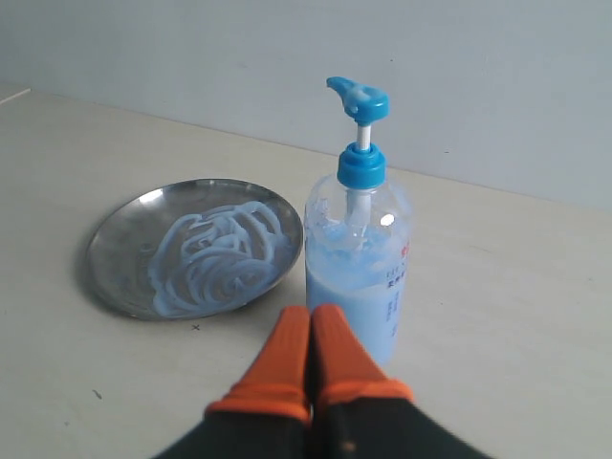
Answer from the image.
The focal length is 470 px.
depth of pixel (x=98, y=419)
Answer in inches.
Approx. 16.4 in.

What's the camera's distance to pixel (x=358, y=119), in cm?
Approx. 31.4 cm.

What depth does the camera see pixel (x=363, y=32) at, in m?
Approx. 0.618 m.

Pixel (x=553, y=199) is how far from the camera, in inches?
Approx. 25.2 in.

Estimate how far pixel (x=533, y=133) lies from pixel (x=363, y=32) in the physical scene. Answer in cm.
Approx. 25.2 cm.

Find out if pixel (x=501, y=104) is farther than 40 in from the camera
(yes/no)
No.

